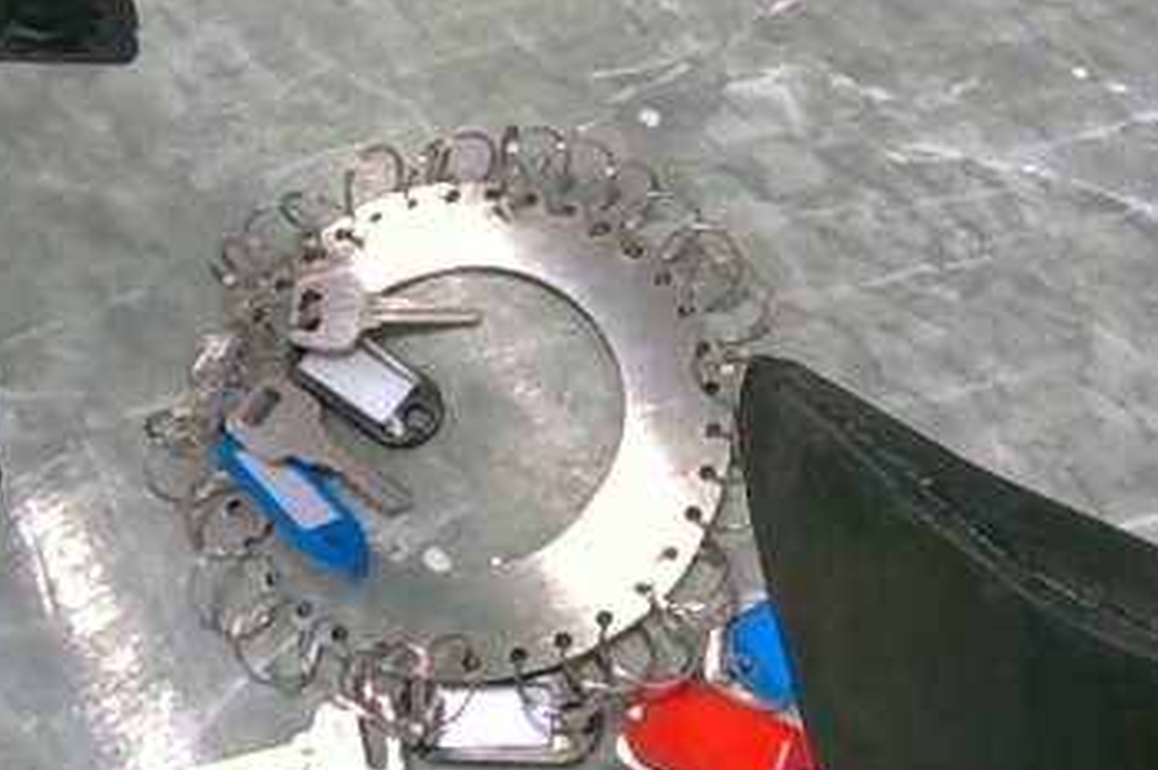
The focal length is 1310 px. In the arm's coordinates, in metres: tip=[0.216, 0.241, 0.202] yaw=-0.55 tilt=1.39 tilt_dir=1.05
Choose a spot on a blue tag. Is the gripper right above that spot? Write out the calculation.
Blue tag: at (296, 496)
Where the gripper would land: (522, 691)
Gap right in the picture ≈ -0.055 m
Gap up in the picture ≈ 0.048 m
Picture right, in the arm's axes = (cos(yaw), sin(yaw)) = (cos(-0.55), sin(-0.55)) = (0.853, -0.523)
Picture up, in the arm's axes = (-sin(yaw), cos(yaw)) = (0.523, 0.853)
Move = gap right · picture right + gap up · picture up = -0.055 · (0.853, -0.523) + 0.048 · (0.523, 0.853) = (-0.022, 0.070) m
New position = tip + move = (0.216, 0.241) + (-0.022, 0.070) = (0.194, 0.311) m
Length of the move = √((-0.022)² + 0.070²) = 0.073 m
Lined up (within 0.02 m)? 0.073 ≥ 0.02, so no
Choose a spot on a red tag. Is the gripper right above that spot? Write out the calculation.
Red tag: at (724, 748)
Where the gripper would land: (522, 691)
Gap right in the picture ≈ 0.046 m
Gap up in the picture ≈ -0.014 m
Picture right, in the arm's axes = (cos(yaw), sin(yaw)) = (cos(-0.55), sin(-0.55)) = (0.853, -0.523)
Picture up, in the arm's axes = (-sin(yaw), cos(yaw)) = (0.523, 0.853)
Move = gap right · picture right + gap up · picture up = 0.046 · (0.853, -0.523) + (-0.014) · (0.523, 0.853) = (0.032, -0.036) m
New position = tip + move = (0.216, 0.241) + (0.032, -0.036) = (0.248, 0.205) m
Length of the move = √(0.032² + (-0.036)²) = 0.048 m
Lined up (within 0.02 m)? 0.048 ≥ 0.02, so no
